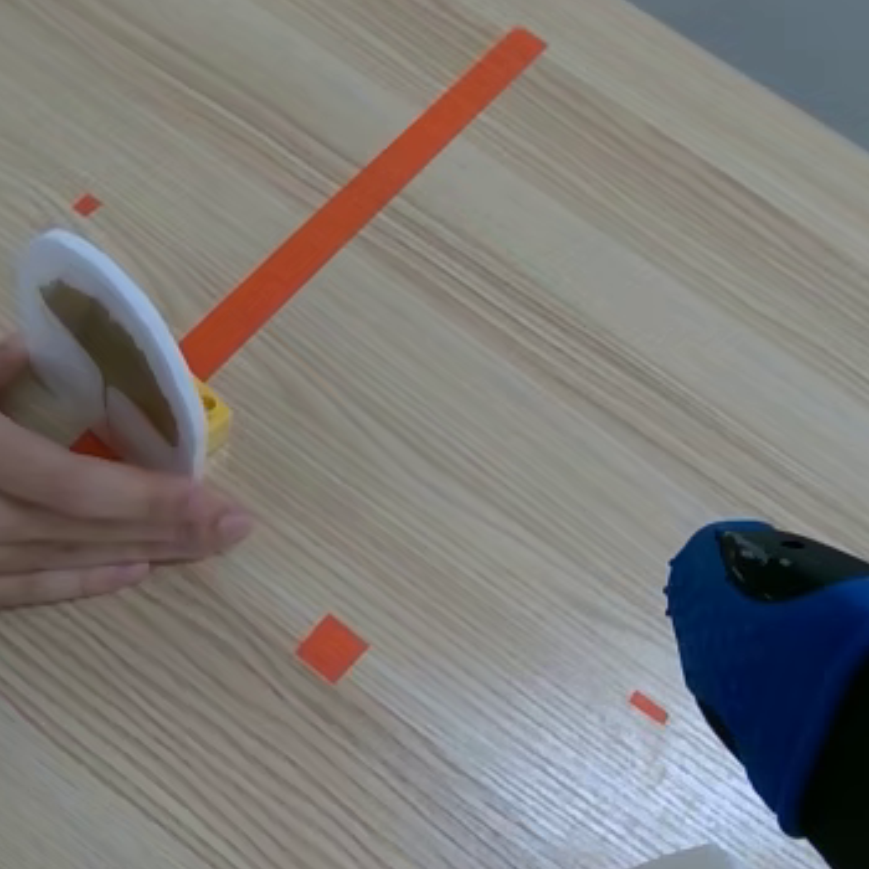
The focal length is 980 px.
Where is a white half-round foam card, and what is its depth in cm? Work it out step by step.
Pixel: (103, 346)
Edges: (25, 250), (199, 474)
Span in the image = sqrt((199 - 25)**2 + (474 - 250)**2) = 284 px
Physical span ~ 9.0 cm
Distance from the camera = focal length * physical span / span in the image = 980 * 9.0 / 284 = 31.1 cm
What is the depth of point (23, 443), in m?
0.302
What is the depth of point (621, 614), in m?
0.379
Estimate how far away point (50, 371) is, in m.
0.359
